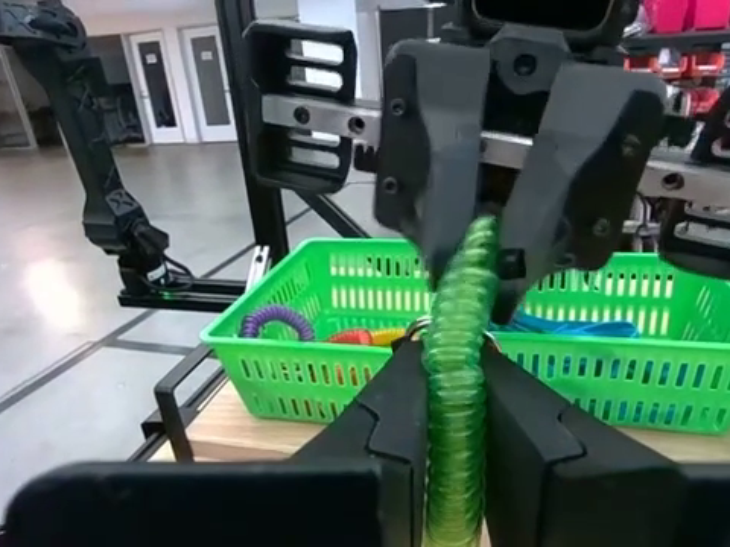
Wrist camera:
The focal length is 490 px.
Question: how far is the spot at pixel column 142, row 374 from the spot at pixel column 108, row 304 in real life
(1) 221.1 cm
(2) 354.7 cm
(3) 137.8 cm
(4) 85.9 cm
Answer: 4

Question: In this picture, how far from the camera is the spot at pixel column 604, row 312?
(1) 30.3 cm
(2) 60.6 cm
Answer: 1

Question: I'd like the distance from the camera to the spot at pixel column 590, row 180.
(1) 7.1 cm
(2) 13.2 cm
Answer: 2

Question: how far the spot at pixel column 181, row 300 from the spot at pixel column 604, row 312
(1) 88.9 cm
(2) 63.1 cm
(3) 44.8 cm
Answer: 2

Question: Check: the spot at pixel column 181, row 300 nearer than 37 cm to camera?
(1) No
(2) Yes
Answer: 1

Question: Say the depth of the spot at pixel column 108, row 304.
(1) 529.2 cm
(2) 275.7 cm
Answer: 2

